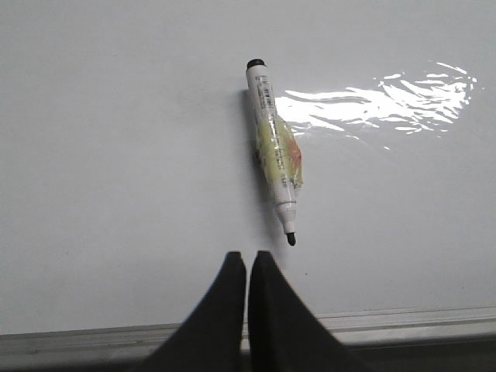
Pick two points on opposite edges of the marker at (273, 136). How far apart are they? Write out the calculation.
True size ≈ 10.7 cm
Opposite edges: (250, 60), (295, 207)
Size in pixels = √((295 − 250)² + (207 − 60)²) = 154 px
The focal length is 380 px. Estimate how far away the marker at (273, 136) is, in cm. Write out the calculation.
Distance from the camera = focal length × true size / size in pixels = 380 × 10.7 / 154 = 26.4 cm
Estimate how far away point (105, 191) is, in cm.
25.8
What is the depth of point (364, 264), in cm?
24.7
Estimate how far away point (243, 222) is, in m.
0.25
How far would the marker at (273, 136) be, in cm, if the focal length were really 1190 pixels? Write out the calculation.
Distance from the camera = focal length × true size / size in pixels = 1190 × 10.7 / 154 = 82.7 cm
